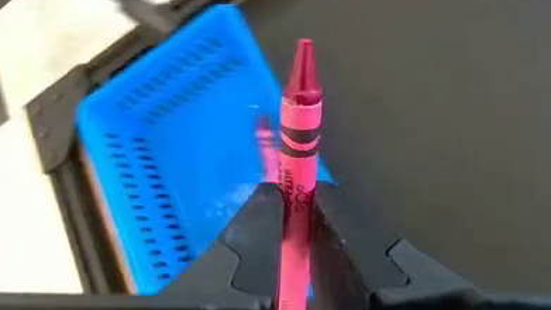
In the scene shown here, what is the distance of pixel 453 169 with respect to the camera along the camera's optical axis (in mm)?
249

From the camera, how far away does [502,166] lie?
0.792ft

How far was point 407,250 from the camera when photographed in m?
0.07

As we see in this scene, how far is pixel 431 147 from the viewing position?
9.97 inches

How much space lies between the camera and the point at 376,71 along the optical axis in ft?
0.88

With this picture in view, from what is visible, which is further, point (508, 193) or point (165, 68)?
point (165, 68)

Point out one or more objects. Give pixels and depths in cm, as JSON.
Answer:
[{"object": "pink crayon", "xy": [296, 155], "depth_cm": 9.4}, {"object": "blue tray", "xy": [174, 135], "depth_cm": 29.9}]

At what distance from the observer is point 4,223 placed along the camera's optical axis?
0.34 metres

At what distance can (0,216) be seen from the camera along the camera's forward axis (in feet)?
1.12

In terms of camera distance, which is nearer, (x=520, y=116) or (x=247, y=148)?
(x=520, y=116)

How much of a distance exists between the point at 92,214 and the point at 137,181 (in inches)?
2.00

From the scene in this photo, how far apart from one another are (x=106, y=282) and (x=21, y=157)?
0.14 meters

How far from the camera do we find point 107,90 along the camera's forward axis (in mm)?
262

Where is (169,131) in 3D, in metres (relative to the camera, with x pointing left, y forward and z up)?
(0.071, 0.300, 0.016)

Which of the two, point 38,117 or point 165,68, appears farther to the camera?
point 38,117

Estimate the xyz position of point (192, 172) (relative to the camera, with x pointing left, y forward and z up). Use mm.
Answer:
(54, 292, -11)

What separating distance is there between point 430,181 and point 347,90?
6.8 centimetres

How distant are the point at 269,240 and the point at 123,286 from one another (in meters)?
0.24
